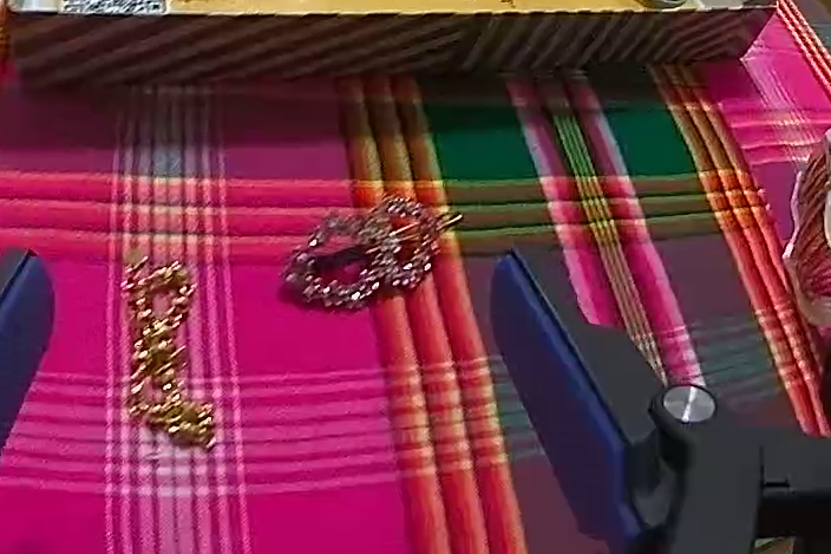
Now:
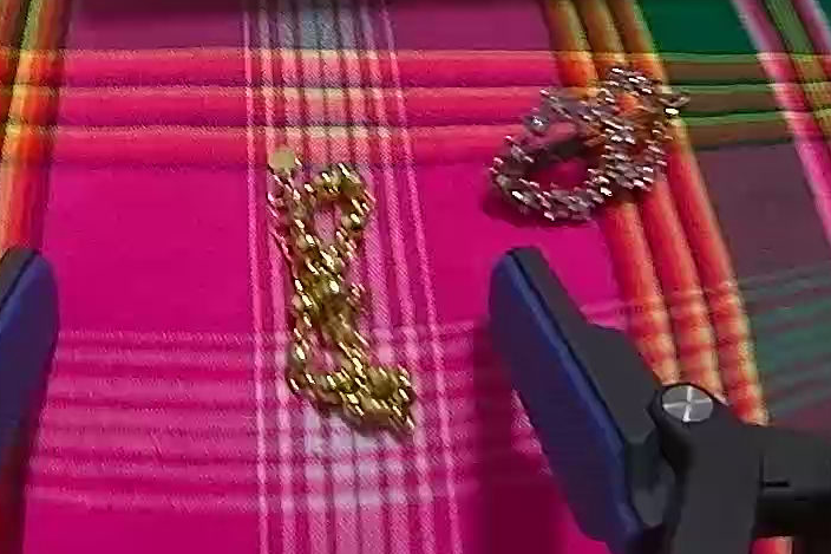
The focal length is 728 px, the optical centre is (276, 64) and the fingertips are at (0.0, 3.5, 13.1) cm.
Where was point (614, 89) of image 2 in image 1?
[390, 211]
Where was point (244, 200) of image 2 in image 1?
[105, 283]
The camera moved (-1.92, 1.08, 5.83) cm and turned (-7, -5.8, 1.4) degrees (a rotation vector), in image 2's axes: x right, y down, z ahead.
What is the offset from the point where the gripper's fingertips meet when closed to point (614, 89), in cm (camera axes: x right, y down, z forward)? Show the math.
Match in image 1: (390, 211)
Lens distortion: too large to triangulate
Depth ~ 14.5 cm
Right of the camera ~ 7.3 cm
Down from the camera ~ 0.5 cm
From the fingertips = (right, down, depth) - fingertips = (7.3, 0.5, 14.5) - (0.0, 3.5, 13.1) = (7.3, -3.0, 1.4) cm
Would closing now pinch that exact spot? no
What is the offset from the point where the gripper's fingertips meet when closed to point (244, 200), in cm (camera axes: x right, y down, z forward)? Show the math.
Match in image 1: (105, 283)
Lens distortion: too large to triangulate
Depth ~ 13.5 cm
Right of the camera = (x - centre x) * depth / focal length = (244 - 276) * 13.5 / 728 = -0.6 cm
Down from the camera = (y - centre y) * depth / focal length = (200 - 64) * 13.5 / 728 = 2.5 cm
From the fingertips = (right, down, depth) - fingertips = (-0.6, 2.5, 13.5) - (0.0, 3.5, 13.1) = (-0.6, -1.0, 0.4) cm
Would closing now pinch that exact spot? maybe
